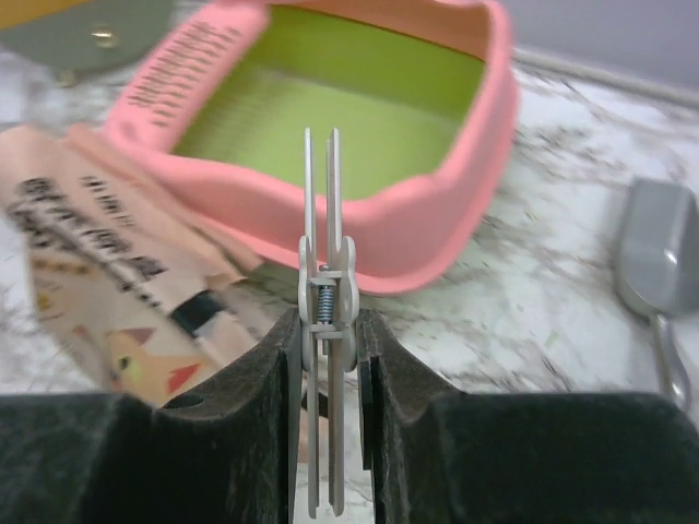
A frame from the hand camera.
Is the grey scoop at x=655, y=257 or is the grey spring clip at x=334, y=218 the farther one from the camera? The grey scoop
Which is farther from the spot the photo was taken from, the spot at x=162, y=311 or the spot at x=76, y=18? The spot at x=76, y=18
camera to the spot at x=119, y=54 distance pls Approximately 53.2 centimetres
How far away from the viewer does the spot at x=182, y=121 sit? Approximately 41.0 centimetres
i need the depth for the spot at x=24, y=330 Approximately 41.4 centimetres
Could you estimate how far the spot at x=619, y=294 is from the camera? Approximately 38.7 centimetres
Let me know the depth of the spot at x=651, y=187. Approximately 43.0 centimetres
